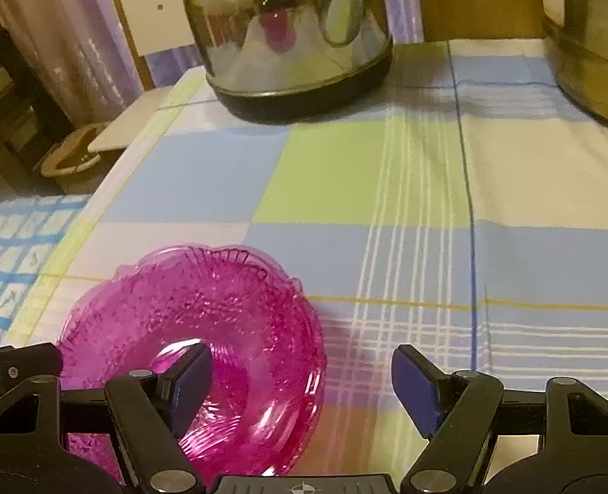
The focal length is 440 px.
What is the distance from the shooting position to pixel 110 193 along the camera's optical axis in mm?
460

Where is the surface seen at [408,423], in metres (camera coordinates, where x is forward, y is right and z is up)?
(0.230, 0.058, -0.098)

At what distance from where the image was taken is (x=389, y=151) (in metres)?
0.395

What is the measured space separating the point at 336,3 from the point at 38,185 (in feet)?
6.188

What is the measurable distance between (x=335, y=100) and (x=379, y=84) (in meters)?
0.064

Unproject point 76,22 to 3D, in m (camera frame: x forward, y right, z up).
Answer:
(1.508, -0.940, 0.932)

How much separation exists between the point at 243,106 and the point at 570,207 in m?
0.346

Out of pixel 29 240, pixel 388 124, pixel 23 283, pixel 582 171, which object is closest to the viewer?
pixel 582 171

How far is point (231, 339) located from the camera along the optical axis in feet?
0.886

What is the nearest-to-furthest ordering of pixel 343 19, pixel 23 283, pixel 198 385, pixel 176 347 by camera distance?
pixel 198 385
pixel 176 347
pixel 343 19
pixel 23 283

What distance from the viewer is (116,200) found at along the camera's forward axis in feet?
1.466

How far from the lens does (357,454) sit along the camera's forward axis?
8.82 inches

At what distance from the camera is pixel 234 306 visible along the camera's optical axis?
0.272 m

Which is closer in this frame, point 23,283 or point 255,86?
point 255,86

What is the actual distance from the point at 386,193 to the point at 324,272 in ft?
0.300

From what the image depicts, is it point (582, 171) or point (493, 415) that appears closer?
point (493, 415)

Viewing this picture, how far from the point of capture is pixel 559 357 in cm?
22.7

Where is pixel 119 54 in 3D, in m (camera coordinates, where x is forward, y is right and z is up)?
(1.570, -0.743, 0.775)

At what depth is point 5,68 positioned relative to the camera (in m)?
1.694

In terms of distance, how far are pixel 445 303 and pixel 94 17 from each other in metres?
1.793

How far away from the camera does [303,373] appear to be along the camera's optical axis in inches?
8.39

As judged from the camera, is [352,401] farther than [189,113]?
No

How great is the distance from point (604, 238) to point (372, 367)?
7.63 inches
